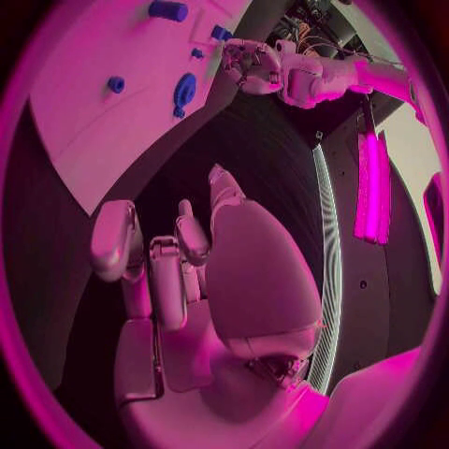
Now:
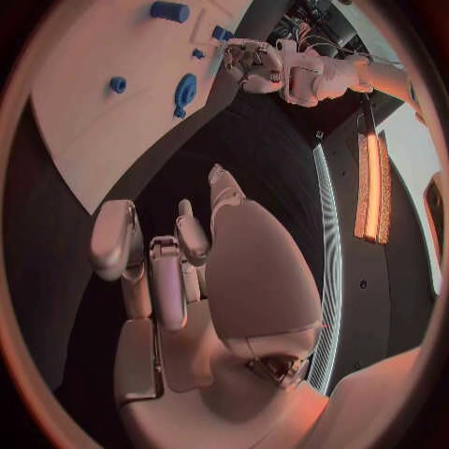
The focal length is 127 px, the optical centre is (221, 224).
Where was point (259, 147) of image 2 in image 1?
[259, 147]
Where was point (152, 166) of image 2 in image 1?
[151, 166]
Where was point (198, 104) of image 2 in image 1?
[198, 104]
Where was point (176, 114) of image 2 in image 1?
[175, 114]
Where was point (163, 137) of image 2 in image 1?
[162, 138]
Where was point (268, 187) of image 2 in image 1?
[268, 187]
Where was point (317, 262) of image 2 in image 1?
[317, 262]
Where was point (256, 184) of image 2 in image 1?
[256, 185]
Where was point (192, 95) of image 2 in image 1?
[191, 95]
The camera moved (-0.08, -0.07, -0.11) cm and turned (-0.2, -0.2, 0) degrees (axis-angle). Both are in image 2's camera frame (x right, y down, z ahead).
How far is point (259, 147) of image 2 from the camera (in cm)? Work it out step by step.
In image 1: (259, 147)
Lens distortion: too large to triangulate
Depth by eye ≈ 117.7 cm
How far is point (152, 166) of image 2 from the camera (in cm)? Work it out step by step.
In image 1: (151, 166)
Lens distortion: too large to triangulate
Depth by eye ≈ 28.3 cm
